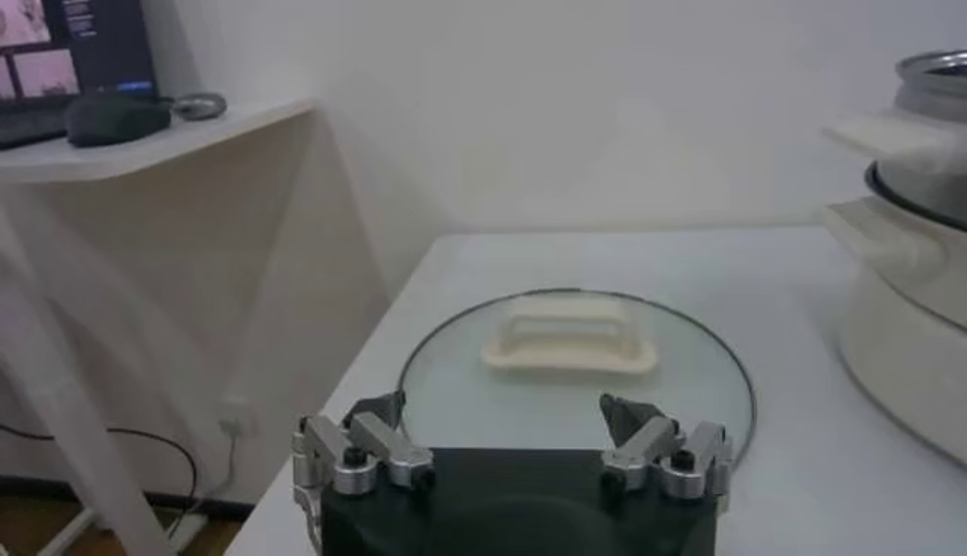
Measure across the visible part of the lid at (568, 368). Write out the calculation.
Real size ≈ 28.7 cm
Endpoints: (405, 368), (744, 368)
Apparent size = 744 - 405 = 339 px
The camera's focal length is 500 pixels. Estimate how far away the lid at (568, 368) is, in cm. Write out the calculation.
Distance = focal length × real size / apparent size = 500 × 28.7 / 339 = 42.3 cm
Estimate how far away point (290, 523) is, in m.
0.326
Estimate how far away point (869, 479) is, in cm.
30.6
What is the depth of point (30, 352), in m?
0.887
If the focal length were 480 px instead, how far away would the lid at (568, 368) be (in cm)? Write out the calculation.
Distance = focal length × real size / apparent size = 480 × 28.7 / 339 = 40.6 cm
